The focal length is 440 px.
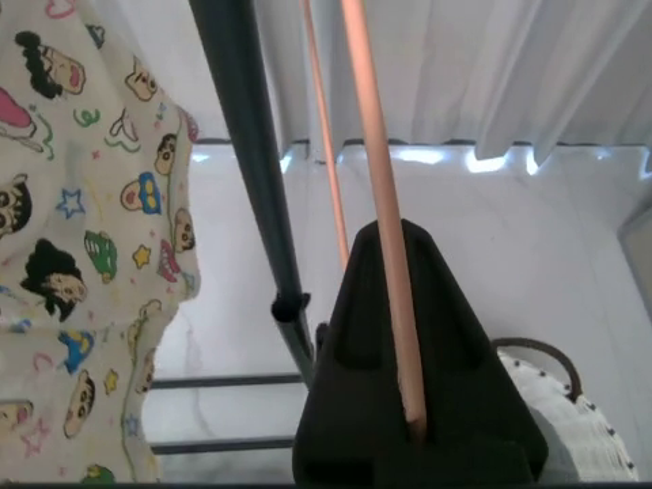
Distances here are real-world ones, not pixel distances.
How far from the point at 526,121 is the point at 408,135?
32.9cm

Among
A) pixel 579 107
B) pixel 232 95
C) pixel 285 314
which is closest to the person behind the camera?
pixel 232 95

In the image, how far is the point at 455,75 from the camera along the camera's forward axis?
3.529 feet

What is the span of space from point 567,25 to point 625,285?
68.7 centimetres

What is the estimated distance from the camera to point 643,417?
40.48 inches

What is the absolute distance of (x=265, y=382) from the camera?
1051 millimetres

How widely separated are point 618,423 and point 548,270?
0.403 m

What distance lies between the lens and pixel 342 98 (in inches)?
43.72

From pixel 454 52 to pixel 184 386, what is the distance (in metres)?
1.001

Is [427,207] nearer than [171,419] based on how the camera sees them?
No

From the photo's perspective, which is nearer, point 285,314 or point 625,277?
point 285,314

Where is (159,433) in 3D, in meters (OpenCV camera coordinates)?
(-0.374, 0.427, 1.019)

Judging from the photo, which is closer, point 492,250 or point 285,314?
point 285,314

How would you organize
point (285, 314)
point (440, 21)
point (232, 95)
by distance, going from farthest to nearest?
point (440, 21)
point (285, 314)
point (232, 95)

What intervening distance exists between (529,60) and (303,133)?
2.009 ft

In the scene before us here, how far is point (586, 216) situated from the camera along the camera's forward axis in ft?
3.985

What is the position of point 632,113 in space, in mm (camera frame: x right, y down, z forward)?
(853, -366, 1178)

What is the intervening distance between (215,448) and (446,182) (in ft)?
2.972

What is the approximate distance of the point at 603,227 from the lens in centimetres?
120.1

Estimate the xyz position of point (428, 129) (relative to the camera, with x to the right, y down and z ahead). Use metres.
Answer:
(0.297, -0.332, 1.270)

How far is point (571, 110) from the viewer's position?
1.118 m

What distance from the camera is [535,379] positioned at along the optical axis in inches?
24.98

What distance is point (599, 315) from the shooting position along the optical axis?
3.664 ft
